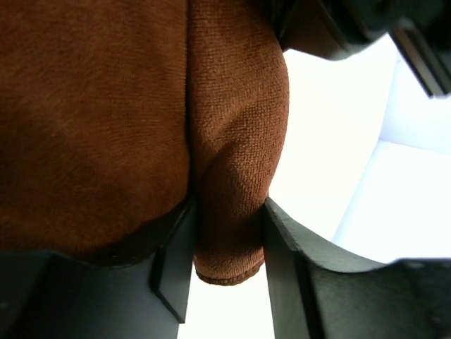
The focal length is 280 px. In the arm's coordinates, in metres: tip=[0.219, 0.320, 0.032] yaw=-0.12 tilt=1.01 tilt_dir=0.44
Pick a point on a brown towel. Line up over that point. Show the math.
Brown towel: pixel (106, 81)
Going straight down, the gripper lands at: (217, 203)
Offset right in the picture ≈ -0.055 m
Offset up in the picture ≈ 0.068 m
Picture right, in the arm's axes = (cos(yaw), sin(yaw)) = (cos(-0.12), sin(-0.12)) = (0.993, -0.120)
Picture up, in the arm's axes = (-sin(yaw), cos(yaw)) = (0.120, 0.993)
Move = offset right × picture right + offset up × picture up = -0.055 × (0.993, -0.120) + 0.068 × (0.120, 0.993) = (-0.046, 0.074) m
New position = tip + move = (0.219, 0.320) + (-0.046, 0.074) = (0.173, 0.394) m
Distance to move = √((-0.046)² + 0.074²) = 0.087 m
Lined up before moving (within 0.02 m)? 0.087 ≥ 0.02, so no
